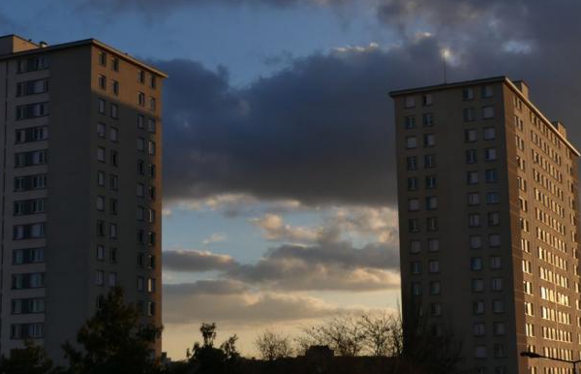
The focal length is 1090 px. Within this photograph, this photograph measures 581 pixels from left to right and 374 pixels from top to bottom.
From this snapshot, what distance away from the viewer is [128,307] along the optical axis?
52717mm

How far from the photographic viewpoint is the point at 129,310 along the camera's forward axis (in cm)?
5237

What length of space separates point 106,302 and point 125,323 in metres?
1.35

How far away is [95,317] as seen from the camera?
170 ft

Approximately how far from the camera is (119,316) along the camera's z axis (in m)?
51.9

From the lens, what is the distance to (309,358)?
244ft

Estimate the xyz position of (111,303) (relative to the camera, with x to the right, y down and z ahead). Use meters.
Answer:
(-8.55, 5.58, 52.05)

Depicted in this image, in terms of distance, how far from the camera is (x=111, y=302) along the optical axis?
52147 millimetres

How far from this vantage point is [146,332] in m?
52.8

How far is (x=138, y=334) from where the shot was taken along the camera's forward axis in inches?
2072

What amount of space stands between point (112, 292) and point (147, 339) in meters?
3.19

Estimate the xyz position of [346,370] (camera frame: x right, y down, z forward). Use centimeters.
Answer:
(368, 1214, 7216)

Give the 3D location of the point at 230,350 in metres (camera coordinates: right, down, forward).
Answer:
(-2.86, 7.84, 52.34)

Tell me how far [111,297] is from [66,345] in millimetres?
3130

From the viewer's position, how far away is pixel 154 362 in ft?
172
